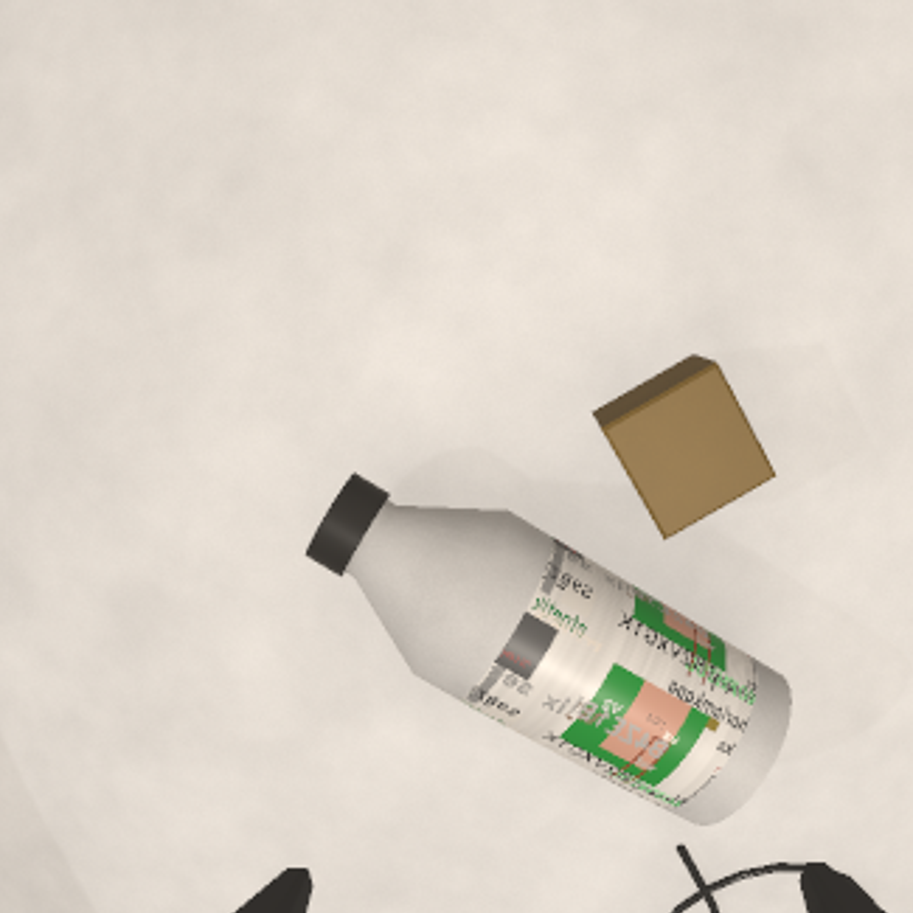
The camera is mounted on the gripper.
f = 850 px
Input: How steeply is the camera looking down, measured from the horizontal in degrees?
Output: 79 degrees
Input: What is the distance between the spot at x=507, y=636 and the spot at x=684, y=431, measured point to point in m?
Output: 0.078 metres
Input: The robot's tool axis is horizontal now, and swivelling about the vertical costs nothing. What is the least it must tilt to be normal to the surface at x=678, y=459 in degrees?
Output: 90 degrees
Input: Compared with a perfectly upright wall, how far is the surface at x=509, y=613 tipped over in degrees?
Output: 68 degrees
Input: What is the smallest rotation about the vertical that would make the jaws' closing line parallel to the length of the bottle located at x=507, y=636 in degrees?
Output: 33 degrees
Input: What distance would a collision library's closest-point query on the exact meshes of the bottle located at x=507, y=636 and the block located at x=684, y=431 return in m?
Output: 0.019 metres
